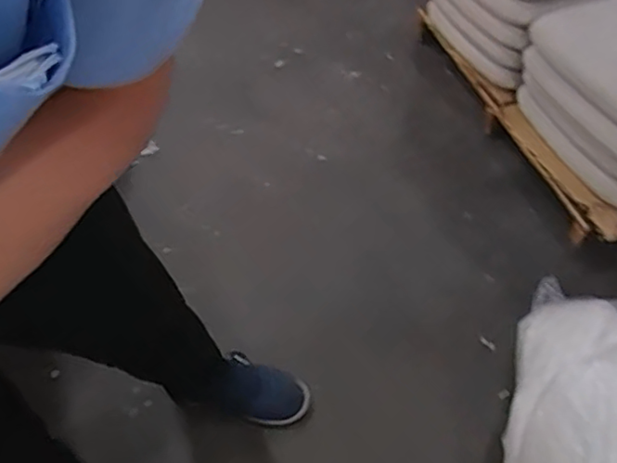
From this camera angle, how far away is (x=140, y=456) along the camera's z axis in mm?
1186

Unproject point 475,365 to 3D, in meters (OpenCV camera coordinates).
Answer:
(0.348, 0.277, 1.210)

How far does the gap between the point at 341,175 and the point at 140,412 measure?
2.547ft

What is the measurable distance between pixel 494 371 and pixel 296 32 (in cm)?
128.2

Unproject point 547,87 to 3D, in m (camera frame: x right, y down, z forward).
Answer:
(0.552, -0.332, 1.310)

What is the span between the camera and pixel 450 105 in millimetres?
1735

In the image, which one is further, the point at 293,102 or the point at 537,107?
the point at 293,102

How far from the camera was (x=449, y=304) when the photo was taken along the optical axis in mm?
1332

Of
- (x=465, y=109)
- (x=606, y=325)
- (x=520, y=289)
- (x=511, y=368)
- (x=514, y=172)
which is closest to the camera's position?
(x=606, y=325)

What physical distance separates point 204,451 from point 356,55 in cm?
130.7

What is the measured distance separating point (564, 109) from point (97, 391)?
1159mm

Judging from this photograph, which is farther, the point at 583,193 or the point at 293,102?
the point at 293,102

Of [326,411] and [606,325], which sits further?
[326,411]

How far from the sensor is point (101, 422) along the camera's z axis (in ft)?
3.94

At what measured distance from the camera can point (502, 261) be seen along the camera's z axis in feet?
4.38

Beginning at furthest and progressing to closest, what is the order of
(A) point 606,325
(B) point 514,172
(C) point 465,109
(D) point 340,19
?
(D) point 340,19 → (C) point 465,109 → (B) point 514,172 → (A) point 606,325

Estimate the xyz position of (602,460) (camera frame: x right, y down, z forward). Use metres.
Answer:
(0.344, 0.268, 0.672)

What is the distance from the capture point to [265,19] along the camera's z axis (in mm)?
1939

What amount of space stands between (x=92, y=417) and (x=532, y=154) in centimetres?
112.1

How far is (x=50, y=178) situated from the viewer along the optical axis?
35.0 cm

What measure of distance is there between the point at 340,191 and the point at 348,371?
512 mm

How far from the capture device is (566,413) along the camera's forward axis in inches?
28.39

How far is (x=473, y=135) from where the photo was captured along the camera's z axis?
1.62 m
